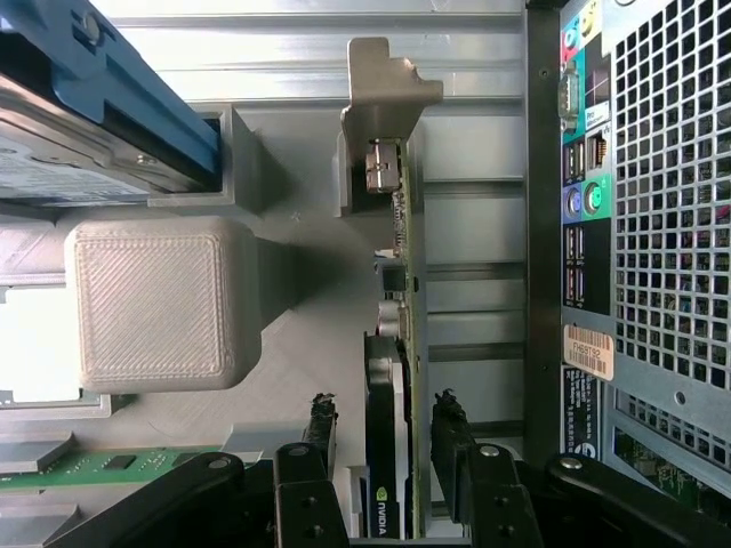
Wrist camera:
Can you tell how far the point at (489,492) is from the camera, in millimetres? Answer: 85
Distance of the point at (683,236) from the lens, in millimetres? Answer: 132
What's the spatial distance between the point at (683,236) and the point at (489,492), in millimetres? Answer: 100
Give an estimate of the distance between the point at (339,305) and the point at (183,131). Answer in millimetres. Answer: 106
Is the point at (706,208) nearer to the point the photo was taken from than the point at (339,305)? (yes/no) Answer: yes
